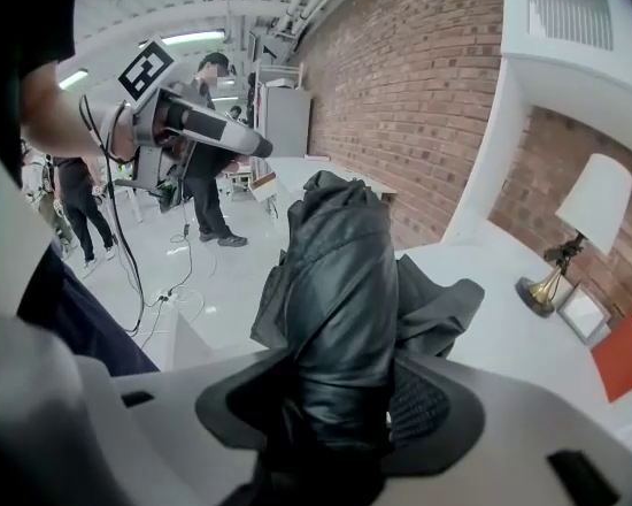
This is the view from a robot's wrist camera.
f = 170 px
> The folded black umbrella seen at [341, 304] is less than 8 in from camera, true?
Yes
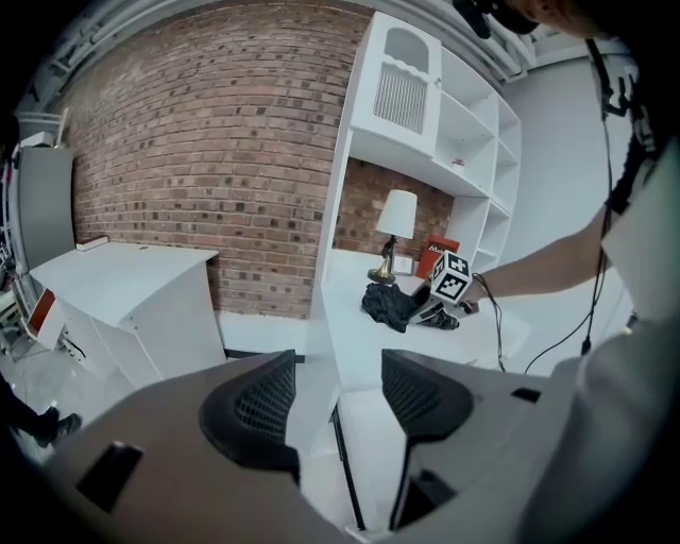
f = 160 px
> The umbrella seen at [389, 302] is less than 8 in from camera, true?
No
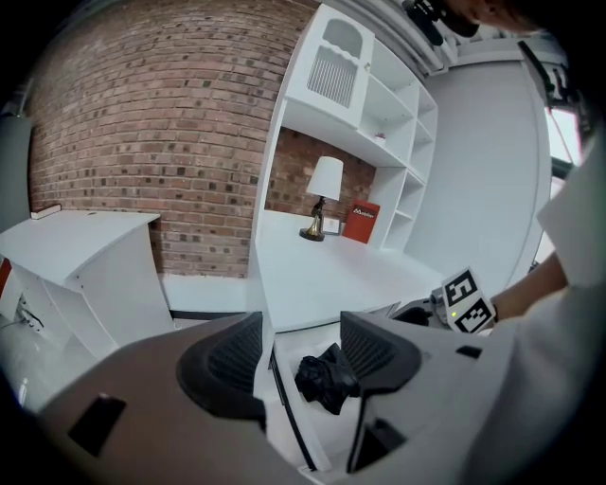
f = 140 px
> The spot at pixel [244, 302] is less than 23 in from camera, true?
No
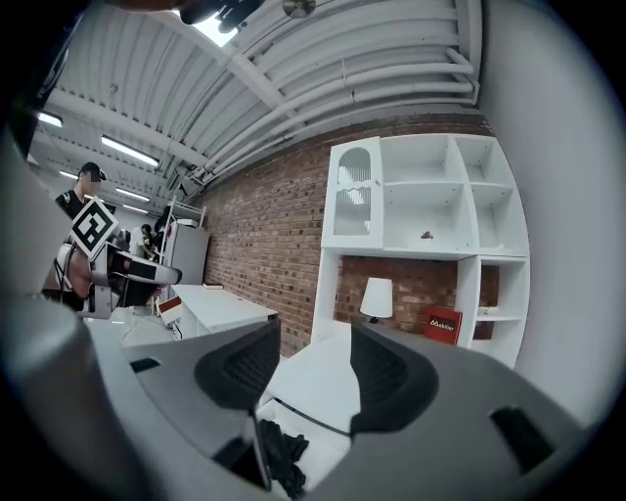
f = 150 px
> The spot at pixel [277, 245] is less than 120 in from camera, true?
Yes
